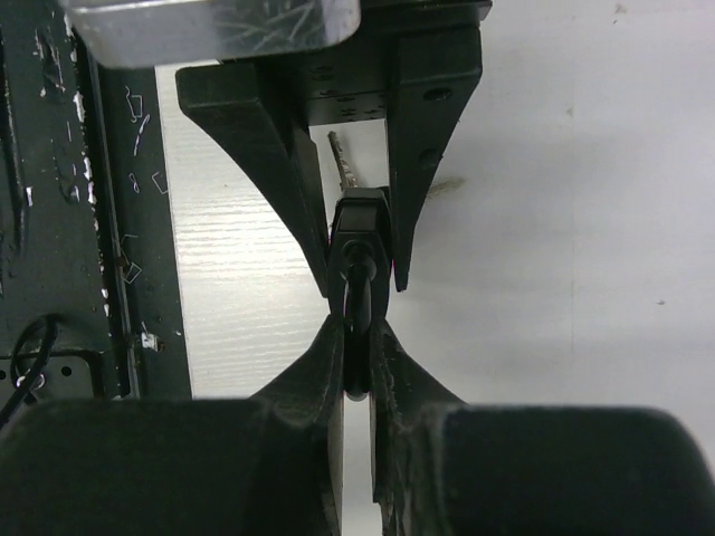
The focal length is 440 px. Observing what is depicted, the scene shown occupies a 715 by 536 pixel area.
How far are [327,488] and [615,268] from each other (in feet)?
0.845

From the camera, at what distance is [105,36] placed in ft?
0.202

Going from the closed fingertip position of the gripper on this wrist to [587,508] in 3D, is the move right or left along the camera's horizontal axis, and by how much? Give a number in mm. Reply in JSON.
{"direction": "right", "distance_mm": 16}

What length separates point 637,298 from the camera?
265 millimetres

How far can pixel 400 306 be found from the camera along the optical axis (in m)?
0.266

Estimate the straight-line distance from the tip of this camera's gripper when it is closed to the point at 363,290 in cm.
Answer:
1.3

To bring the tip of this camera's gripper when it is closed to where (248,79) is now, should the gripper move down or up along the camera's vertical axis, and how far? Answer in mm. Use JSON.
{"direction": "up", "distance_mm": 67}

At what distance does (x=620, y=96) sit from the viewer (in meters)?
0.249

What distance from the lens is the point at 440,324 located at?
267 mm

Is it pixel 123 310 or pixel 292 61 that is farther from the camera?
pixel 123 310

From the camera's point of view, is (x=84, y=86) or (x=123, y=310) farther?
(x=123, y=310)

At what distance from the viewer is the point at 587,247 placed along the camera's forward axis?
10.28 inches

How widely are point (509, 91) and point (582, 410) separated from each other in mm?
253

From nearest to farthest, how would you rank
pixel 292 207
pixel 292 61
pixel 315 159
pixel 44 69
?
pixel 292 61
pixel 292 207
pixel 315 159
pixel 44 69

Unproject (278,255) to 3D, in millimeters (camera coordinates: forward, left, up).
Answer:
(262, 49, 11)

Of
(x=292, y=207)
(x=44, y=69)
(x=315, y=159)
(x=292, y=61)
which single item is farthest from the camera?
(x=44, y=69)

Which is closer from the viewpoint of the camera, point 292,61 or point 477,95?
point 292,61

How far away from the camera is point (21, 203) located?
0.255 metres

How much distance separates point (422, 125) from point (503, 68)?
0.153 metres

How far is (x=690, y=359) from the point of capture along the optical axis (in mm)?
270

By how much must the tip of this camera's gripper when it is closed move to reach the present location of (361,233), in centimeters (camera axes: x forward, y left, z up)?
(2.4, -0.1, 3.4)

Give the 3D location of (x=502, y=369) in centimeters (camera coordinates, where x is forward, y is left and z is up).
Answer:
(27.1, -8.7, -6.0)

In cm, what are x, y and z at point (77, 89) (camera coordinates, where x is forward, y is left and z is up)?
(24.8, 16.3, 10.5)

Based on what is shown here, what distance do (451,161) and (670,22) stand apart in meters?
0.144

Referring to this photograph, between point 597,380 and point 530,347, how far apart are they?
0.048m

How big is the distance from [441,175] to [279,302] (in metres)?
0.122

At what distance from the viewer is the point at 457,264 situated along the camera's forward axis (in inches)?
10.33
